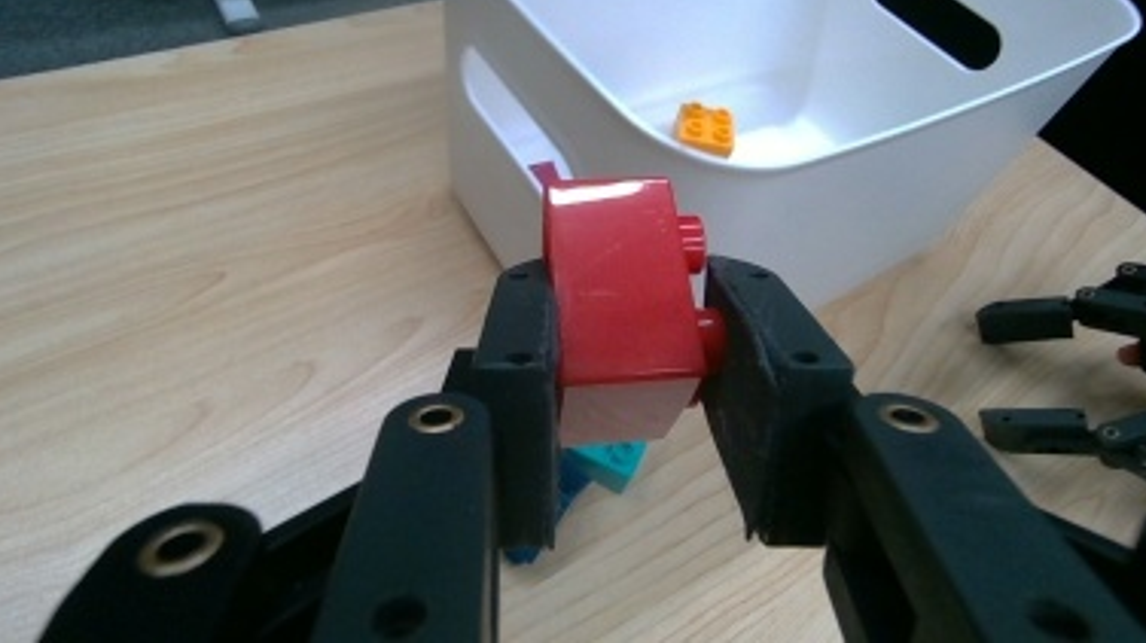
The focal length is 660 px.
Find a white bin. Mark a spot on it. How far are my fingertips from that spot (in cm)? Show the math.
Where the fingertips would meet: pixel (623, 322), depth ≈ 11.4 cm
White bin: pixel (626, 13), depth ≈ 35.0 cm
Ahead = object depth - fingertip depth = 35.0 - 11.4 = 23.6 cm
Right of the fingertips ≈ 2.1 cm
Down from the fingertips ≈ -14.8 cm
Total distance = sqrt(ahead^2 + right^2 + down^2) = sqrt(23.6^2 + 2.1^2 + (-14.8)^2) = 27.9 cm
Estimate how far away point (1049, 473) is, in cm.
30.4
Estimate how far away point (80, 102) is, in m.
0.350
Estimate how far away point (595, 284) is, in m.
0.101
